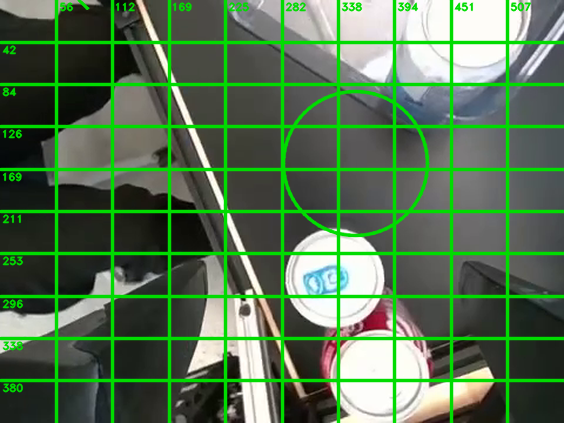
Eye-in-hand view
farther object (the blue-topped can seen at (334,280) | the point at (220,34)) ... The point at (220,34).
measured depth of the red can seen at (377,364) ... 205 mm.
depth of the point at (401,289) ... 314 mm.
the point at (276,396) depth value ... 311 mm.
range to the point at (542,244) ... 297 mm.
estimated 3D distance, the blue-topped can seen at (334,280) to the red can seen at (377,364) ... 56 mm.
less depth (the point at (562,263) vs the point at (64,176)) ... The point at (562,263).
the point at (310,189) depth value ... 328 mm.
